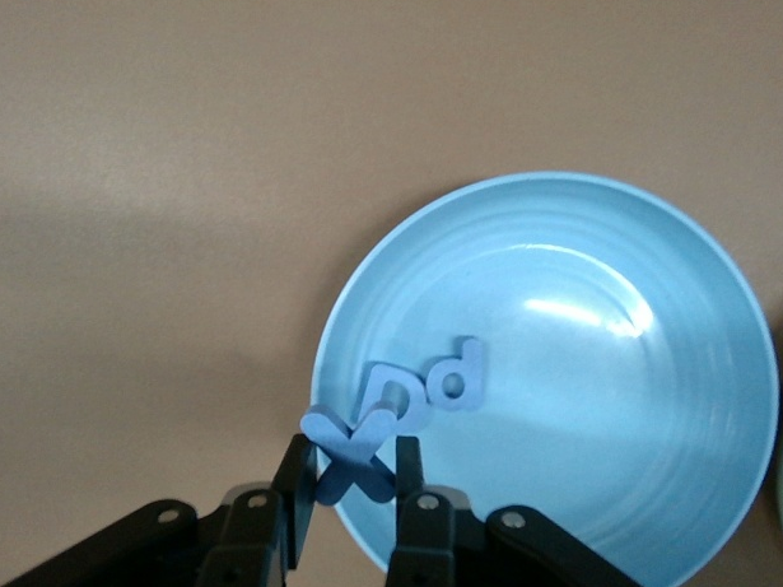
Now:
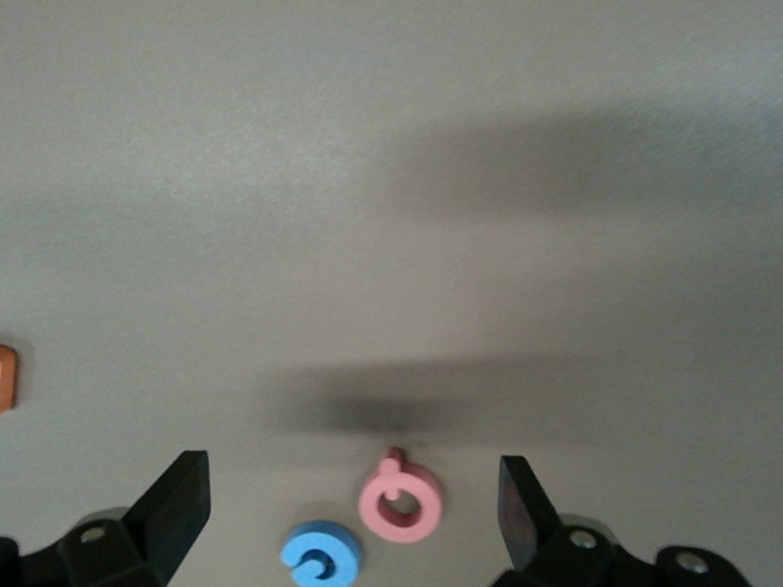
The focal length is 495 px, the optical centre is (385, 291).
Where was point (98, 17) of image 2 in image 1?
out of view
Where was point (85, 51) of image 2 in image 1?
out of view
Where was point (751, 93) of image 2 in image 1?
[21, 130]
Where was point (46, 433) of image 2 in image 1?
out of view
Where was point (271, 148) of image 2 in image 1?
out of view
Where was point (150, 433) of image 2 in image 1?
out of view
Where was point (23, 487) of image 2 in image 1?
out of view
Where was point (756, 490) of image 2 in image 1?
out of view
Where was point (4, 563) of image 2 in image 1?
on the gripper
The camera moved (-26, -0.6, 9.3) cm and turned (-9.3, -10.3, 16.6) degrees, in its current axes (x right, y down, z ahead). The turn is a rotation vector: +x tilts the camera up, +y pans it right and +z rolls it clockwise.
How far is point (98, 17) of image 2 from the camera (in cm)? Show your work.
Match in image 1: out of view, so can't triangulate
Depth ≈ 17.3 cm
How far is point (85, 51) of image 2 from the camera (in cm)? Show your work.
Match in image 1: out of view, so can't triangulate
Depth ≈ 17.7 cm
